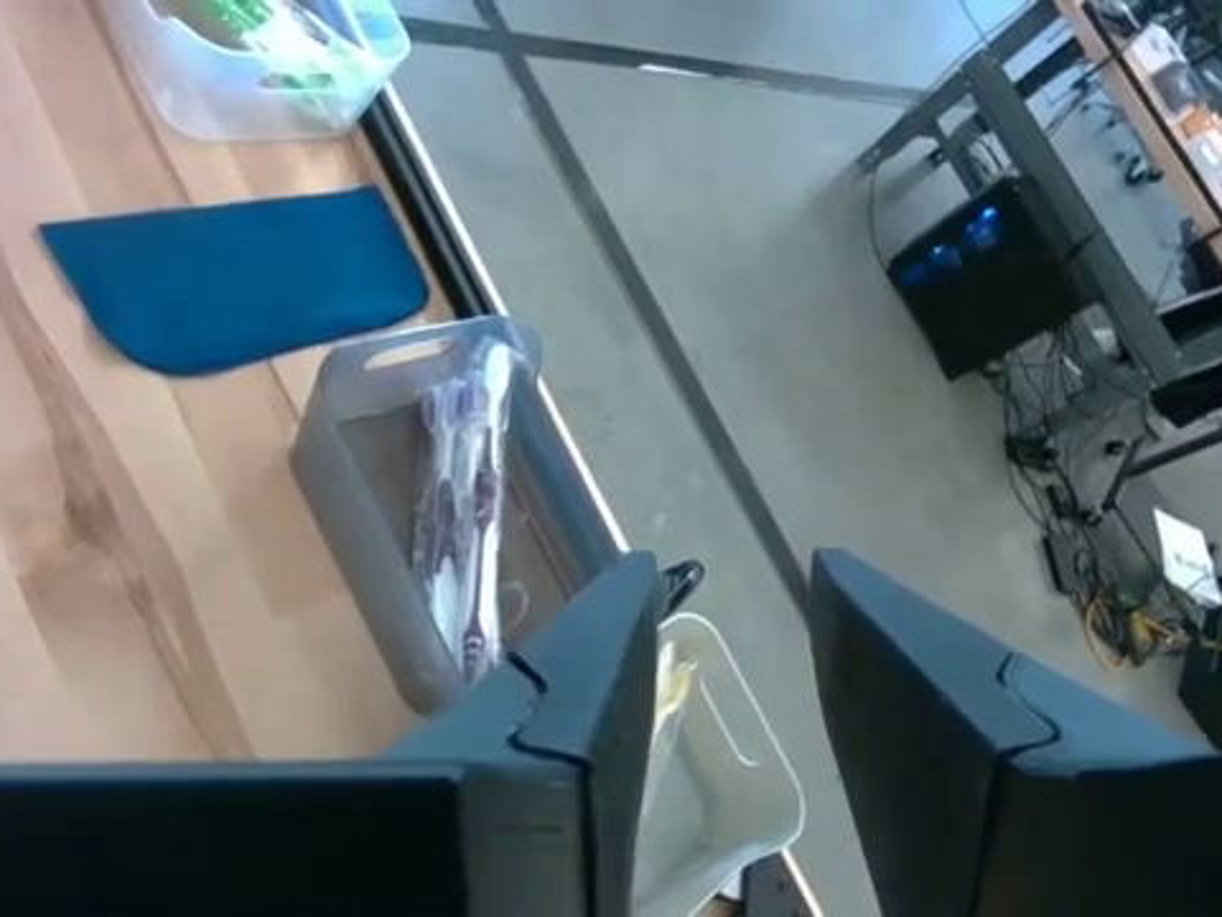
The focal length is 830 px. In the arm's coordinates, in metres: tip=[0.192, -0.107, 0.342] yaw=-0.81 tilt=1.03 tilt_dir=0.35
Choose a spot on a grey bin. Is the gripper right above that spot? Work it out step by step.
Grey bin: at (347, 487)
Where the gripper would land: (246, 846)
Gap right in the image ≈ 0.001 m
Gap up in the image ≈ 0.162 m
Image right, in the arm's axes = (cos(yaw), sin(yaw)) = (cos(-0.81), sin(-0.81)) = (0.689, -0.724)
Image up, in the arm's axes = (-sin(yaw), cos(yaw)) = (0.724, 0.689)
Move = gap right · image right + gap up · image up = 0.001 · (0.689, -0.724) + 0.162 · (0.724, 0.689) = (0.118, 0.111) m
New position = tip + move = (0.192, -0.107) + (0.118, 0.111) = (0.310, 0.004) m
Length of the move = √(0.118² + 0.111²) = 0.162 m
Lined up (within 0.02 m)? 0.162 ≥ 0.02, so no
